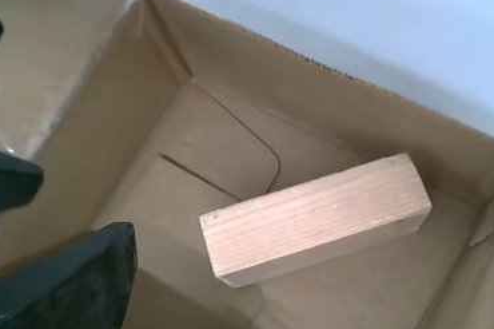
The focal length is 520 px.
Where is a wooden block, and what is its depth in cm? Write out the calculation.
Location: (357, 209)
Endpoints: (208, 255), (424, 188)
Apparent span = sqrt((424 - 208)**2 + (255 - 188)**2) = 226 px
Real span ~ 12.3 cm
Distance = focal length * real span / apparent span = 520 * 12.3 / 226 = 28.3 cm
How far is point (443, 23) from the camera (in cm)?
39.6
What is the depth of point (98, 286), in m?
0.088
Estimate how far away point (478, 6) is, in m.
0.398
